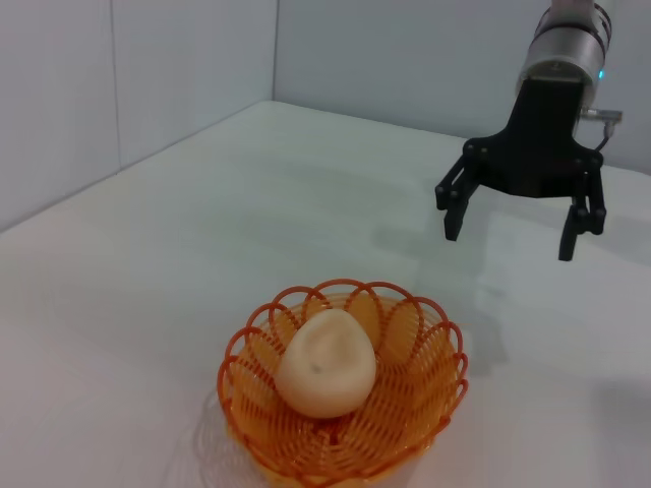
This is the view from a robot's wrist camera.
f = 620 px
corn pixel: Not in view
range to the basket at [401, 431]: 33.8 centimeters
